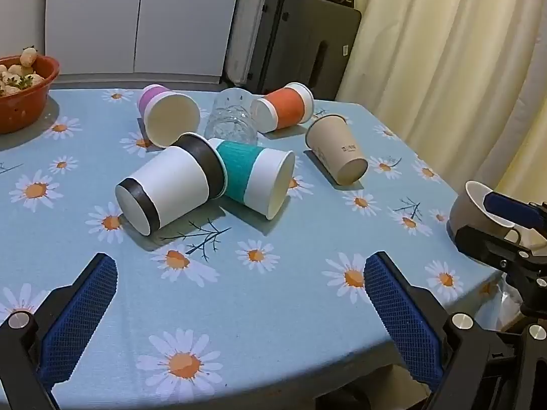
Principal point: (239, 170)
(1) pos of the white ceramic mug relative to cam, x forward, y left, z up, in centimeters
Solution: 31.5, -30.5, -5.3
